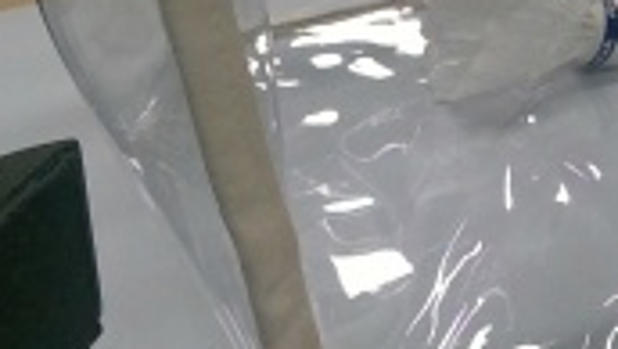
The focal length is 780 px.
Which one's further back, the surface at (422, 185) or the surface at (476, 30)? The surface at (476, 30), by depth.
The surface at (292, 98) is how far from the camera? 30.2 cm from the camera.
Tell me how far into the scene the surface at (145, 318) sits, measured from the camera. 21.0 cm or so.
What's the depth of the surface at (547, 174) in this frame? About 23.9 cm.
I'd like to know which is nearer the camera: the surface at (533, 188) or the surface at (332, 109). The nearer one is the surface at (533, 188).
